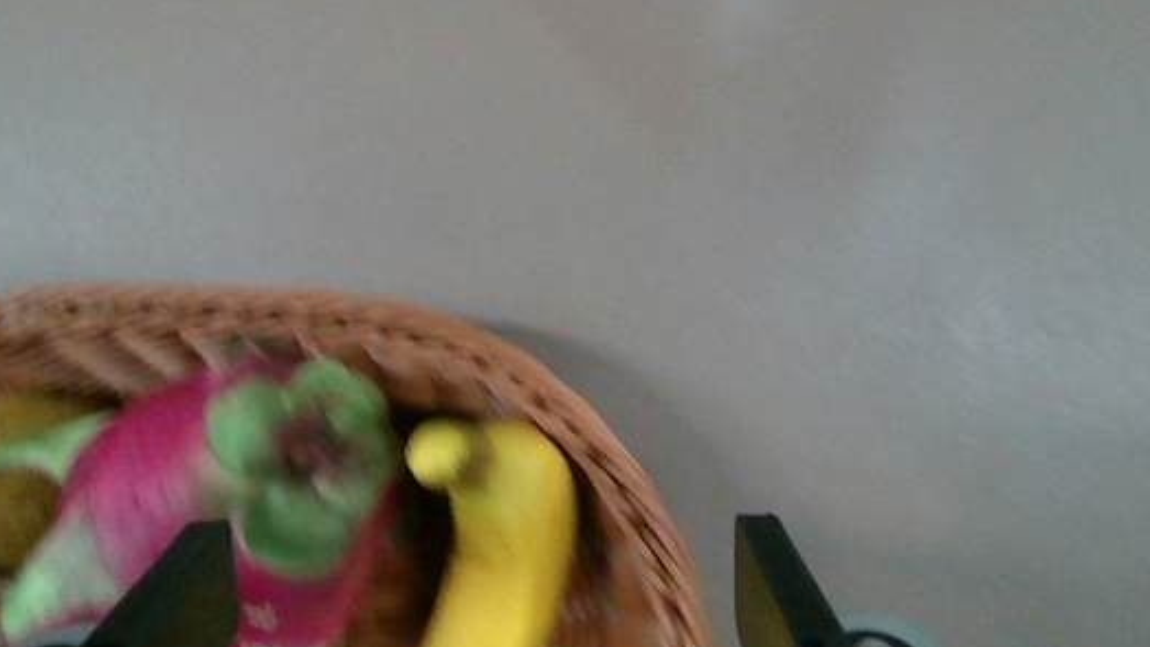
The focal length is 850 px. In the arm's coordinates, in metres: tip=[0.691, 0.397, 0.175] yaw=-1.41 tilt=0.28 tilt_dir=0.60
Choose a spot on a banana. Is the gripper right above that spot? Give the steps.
Banana: pixel (504, 476)
Where the gripper would land: (545, 462)
Offset right in the picture ≈ -0.013 m
Offset up in the picture ≈ -0.004 m
Picture right, in the arm's axes = (cos(yaw), sin(yaw)) = (cos(-1.41), sin(-1.41)) = (0.160, -0.987)
Picture up, in the arm's axes = (-sin(yaw), cos(yaw)) = (0.987, 0.160)
Move = offset right · picture right + offset up · picture up = -0.013 · (0.160, -0.987) + (-0.004) · (0.987, 0.160) = (-0.006, 0.012) m
Target = tip + move = (0.691, 0.397) + (-0.006, 0.012) = (0.685, 0.409) m
Distance to move = √((-0.006)² + 0.012²) = 0.013 m
Lined up (within 0.02 m)? 0.013 < 0.02, so yes
